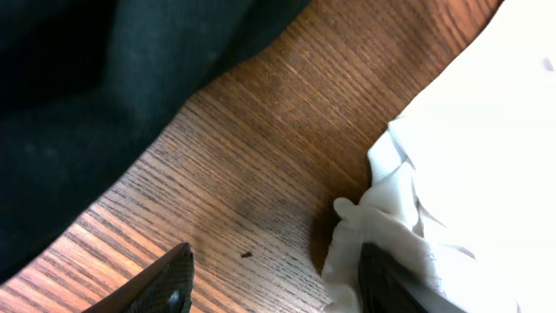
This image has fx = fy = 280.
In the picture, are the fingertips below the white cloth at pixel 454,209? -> Yes.
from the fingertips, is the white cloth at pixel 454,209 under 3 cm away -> No.
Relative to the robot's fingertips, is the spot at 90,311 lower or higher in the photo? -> Lower.
